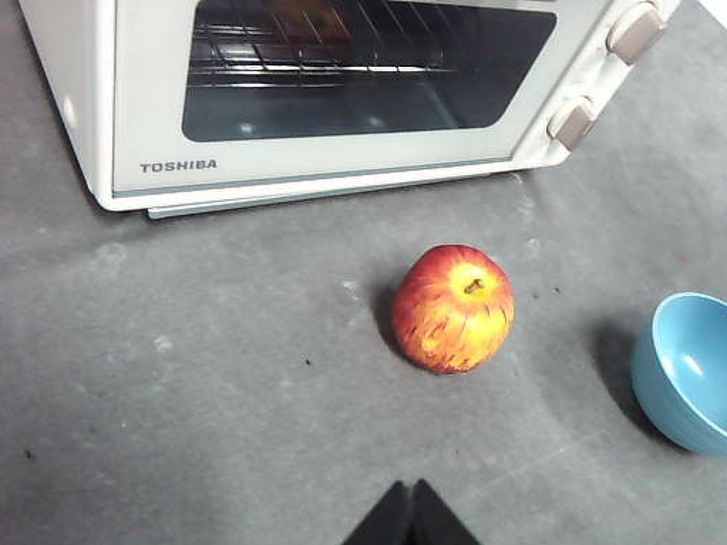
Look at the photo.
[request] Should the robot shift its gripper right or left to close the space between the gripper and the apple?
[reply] right
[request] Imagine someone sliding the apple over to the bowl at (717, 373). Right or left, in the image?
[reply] right
